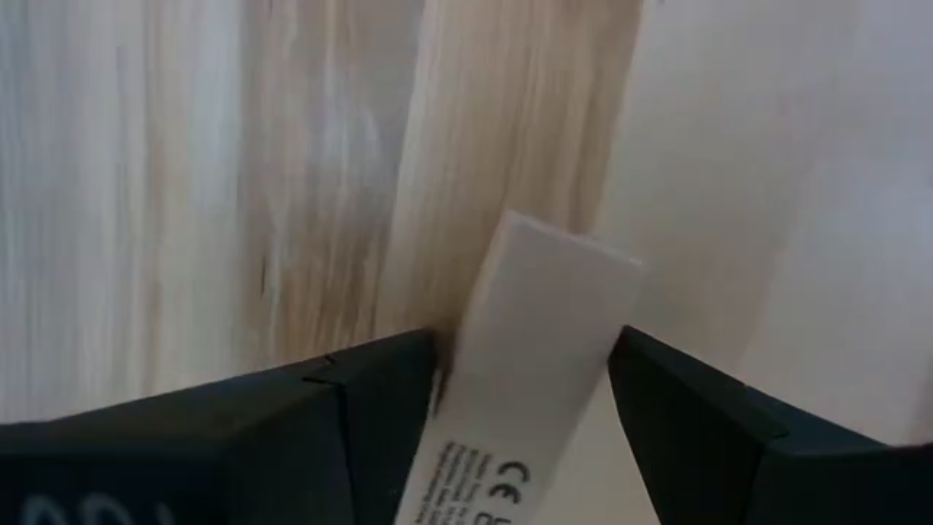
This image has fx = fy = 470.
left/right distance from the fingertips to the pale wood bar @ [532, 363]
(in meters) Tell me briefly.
Roughly 0.002 m right.
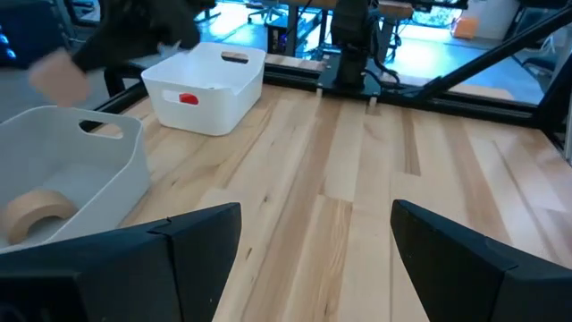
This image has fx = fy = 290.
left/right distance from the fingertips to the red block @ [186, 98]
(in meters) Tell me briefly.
Roughly 0.159 m left.
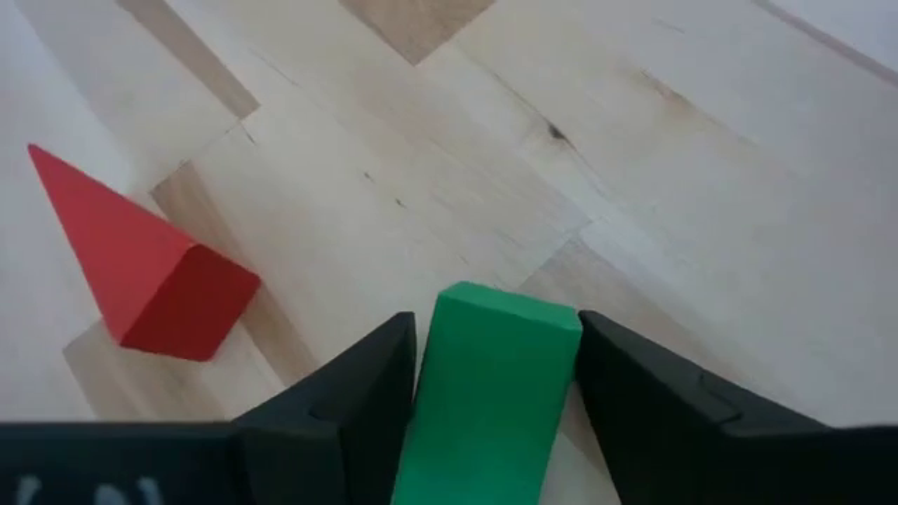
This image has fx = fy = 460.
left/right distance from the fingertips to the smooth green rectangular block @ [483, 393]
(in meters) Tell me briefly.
Roughly 0.005 m left.
